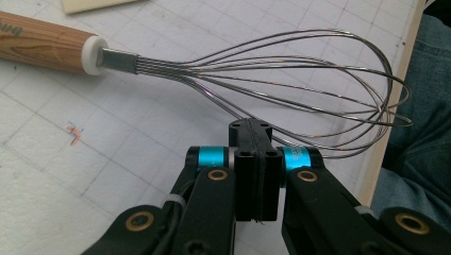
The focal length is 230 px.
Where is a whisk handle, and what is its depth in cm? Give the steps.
Pixel: (42, 44)
Opposite edges: (45, 66), (54, 25)
Size in the image = √((54 - 45)² + (66 - 25)²) = 42 px
Actual size ≈ 2.1 cm
Distance = focal length · actual size / size in the image = 230 · 2.1 / 42 = 11.5 cm
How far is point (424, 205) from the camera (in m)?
0.211
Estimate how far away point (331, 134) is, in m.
0.133
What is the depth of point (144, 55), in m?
0.138
